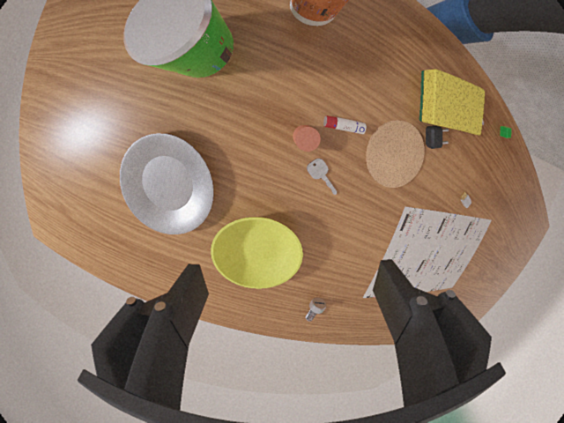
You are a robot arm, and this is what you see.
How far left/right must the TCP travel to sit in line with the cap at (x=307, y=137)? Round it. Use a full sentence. For the fingers to line up with the cap at (x=307, y=137), the hand should shift 0.02 meters to the right.
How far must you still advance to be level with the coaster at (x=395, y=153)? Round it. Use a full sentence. The along-axis distance from the fingertips to the coaster at (x=395, y=153) works out to 0.19 meters.
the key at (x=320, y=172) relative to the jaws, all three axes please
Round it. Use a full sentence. Relative to the jaws and in their own frame, the key at (x=320, y=172) is 0.04 meters to the right, 0.01 meters up and 0.19 meters forward.
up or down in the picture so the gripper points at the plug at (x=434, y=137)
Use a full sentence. In my own camera frame, to point at the plug at (x=434, y=137) I have to go up.
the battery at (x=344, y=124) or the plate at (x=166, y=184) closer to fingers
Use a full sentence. Weighing the battery at (x=344, y=124) against the plate at (x=166, y=184), the one closer to the hand is the battery.
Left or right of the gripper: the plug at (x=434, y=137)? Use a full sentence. The side of the gripper that the plug at (x=434, y=137) is on is the right.
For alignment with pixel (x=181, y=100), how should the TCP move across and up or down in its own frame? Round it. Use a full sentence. The planar move that aligns the end effector with pixel (x=181, y=100) is 0.13 meters to the left and 0.11 meters up.
